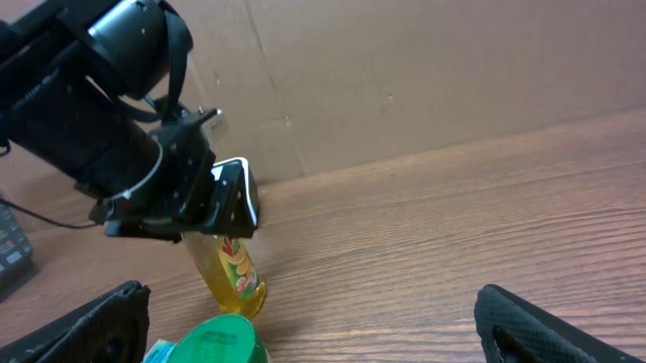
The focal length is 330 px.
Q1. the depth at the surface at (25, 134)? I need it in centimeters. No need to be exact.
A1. Somewhere near 18cm.

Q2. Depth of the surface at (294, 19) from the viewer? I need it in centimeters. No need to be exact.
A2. Estimated at 53cm.

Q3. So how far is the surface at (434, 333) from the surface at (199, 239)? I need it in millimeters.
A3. I'd say 229mm.

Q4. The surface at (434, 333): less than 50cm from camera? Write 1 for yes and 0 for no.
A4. 1

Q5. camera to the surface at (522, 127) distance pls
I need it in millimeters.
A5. It's about 565mm away.

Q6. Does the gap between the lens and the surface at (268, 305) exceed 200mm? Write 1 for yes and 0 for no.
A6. 1

